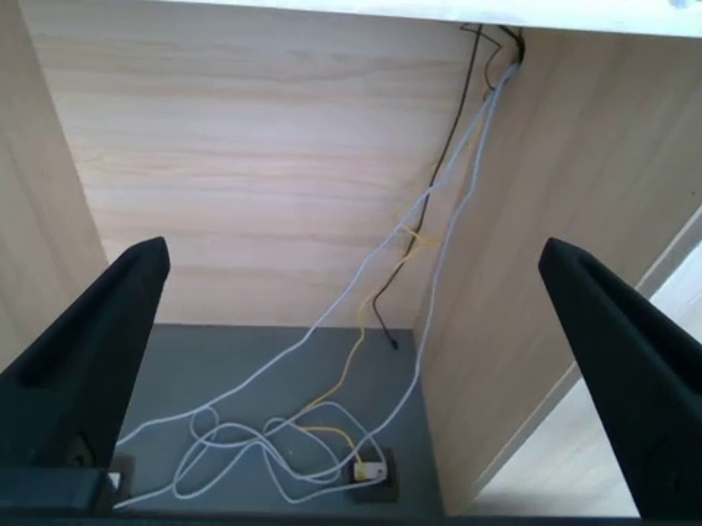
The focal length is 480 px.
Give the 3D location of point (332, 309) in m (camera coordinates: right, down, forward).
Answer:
(-0.043, 0.113, 1.191)

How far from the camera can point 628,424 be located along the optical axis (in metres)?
0.100

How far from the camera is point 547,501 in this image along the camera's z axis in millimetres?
885

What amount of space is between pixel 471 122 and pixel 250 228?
46.6 centimetres

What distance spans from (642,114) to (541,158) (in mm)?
178

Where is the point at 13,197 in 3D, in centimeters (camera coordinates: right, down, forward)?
(-48.6, -9.4, 69.9)

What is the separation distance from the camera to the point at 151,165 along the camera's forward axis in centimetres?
89.3

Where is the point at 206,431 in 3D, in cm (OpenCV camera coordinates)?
(-30.4, 35.9, 103.6)

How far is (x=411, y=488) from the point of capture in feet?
3.346

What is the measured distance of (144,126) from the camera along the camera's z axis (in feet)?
2.755

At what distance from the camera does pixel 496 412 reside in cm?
79.3

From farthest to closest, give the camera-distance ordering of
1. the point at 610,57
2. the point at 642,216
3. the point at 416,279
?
the point at 416,279 > the point at 610,57 > the point at 642,216

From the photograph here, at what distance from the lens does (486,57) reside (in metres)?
0.783

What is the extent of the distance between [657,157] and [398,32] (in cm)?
42.7

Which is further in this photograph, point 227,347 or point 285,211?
point 227,347

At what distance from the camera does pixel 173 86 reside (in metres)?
0.795

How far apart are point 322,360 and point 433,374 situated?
0.851 ft

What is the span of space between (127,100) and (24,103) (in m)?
0.149

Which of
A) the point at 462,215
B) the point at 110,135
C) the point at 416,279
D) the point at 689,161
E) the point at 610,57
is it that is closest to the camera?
the point at 689,161

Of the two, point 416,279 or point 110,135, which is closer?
point 110,135

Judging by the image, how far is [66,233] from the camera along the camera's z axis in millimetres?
849

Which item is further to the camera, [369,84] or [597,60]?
[369,84]

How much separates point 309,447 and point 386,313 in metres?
0.362
